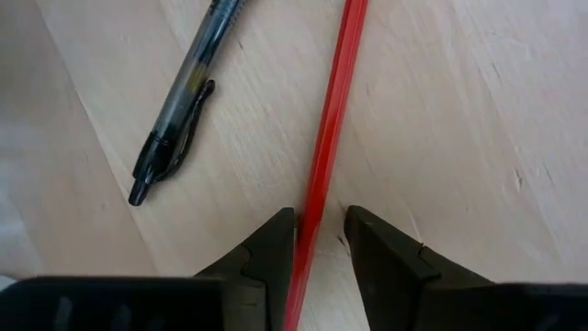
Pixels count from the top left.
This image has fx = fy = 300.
How far off is pixel 212,173 from whoever took this picture? Write numbers in words.
Answer: Ten centimetres
Give an estimate of the distance between pixel 121,226 and the thin red pencil seen at 330,138. Write numbers in words.
Answer: Eight centimetres
how far is it pixel 275,176 to pixel 380,109
Write numbers in words.
Answer: Four centimetres
How far back from the lens is the thin red pencil seen at 330,138? Write numbers in words.
Answer: Nine centimetres
